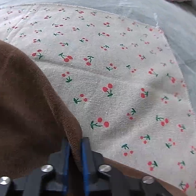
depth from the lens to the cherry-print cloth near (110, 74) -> 6.7 inches
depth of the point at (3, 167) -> 3.4 inches
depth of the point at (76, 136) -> 4.1 inches
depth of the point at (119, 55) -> 7.6 inches
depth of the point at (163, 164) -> 4.9 inches
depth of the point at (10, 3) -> 9.5 inches
